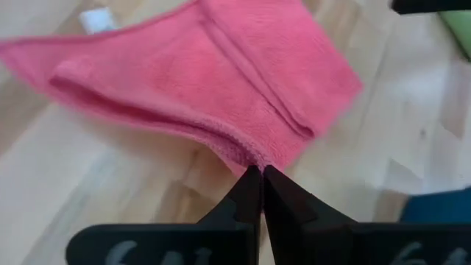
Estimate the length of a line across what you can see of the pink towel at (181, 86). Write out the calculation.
Real span ~ 26.7 cm
Edges: (32, 86), (360, 86)
Apparent span = 360 - 32 = 328 px
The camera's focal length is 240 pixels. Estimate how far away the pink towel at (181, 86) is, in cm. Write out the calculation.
Distance from the camera = focal length * real span / apparent span = 240 * 26.7 / 328 = 19.5 cm
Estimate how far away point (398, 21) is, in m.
0.28
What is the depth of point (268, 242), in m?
0.18
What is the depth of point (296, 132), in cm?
19.8
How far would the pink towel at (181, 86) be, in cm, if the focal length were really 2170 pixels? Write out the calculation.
Distance from the camera = focal length * real span / apparent span = 2170 * 26.7 / 328 = 176.6 cm
